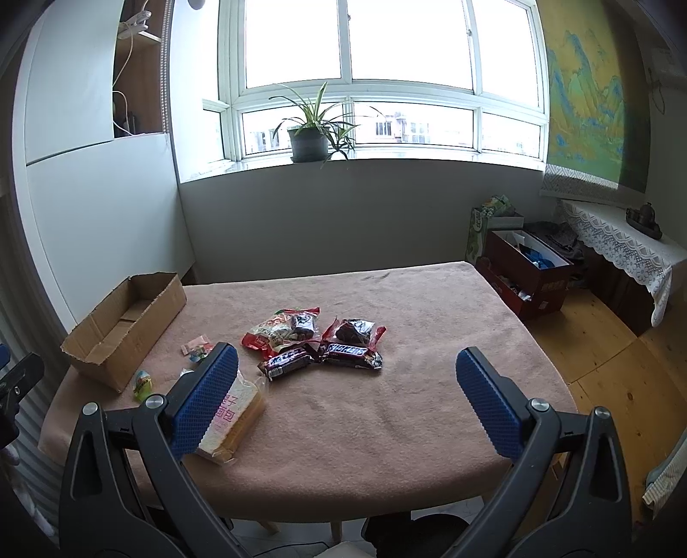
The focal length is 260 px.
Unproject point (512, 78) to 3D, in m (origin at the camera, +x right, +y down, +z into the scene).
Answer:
(1.254, -1.439, 1.273)

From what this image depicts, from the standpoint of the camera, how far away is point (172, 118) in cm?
69.1

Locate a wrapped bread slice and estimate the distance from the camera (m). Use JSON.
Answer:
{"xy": [234, 416], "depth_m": 0.220}

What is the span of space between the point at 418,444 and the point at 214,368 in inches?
9.18

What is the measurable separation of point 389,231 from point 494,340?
68.7 centimetres

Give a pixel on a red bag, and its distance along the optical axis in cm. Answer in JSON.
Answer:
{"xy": [281, 330], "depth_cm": 38.0}

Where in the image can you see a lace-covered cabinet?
(622, 249)

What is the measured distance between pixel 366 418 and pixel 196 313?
359 mm

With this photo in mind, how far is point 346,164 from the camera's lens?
2.783 feet

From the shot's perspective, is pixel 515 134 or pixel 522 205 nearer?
pixel 522 205

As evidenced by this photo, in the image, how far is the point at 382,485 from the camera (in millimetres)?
185

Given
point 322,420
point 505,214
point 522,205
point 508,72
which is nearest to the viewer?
point 322,420

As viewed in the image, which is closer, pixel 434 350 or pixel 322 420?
pixel 322 420

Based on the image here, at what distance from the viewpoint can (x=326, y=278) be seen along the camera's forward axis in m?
0.530

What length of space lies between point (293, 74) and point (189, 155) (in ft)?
2.925

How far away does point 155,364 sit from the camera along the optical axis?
31.7 cm

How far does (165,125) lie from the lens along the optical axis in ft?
2.201

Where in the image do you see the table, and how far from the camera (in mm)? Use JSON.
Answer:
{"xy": [387, 408], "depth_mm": 266}

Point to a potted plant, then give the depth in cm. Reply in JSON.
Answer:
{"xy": [308, 137], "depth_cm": 79.4}

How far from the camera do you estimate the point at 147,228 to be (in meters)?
0.638

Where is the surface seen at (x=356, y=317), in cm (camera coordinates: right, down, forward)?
(1.9, 7.5, 41.9)

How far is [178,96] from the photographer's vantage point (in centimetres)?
69.8

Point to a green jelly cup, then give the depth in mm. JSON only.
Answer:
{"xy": [141, 383], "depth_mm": 261}
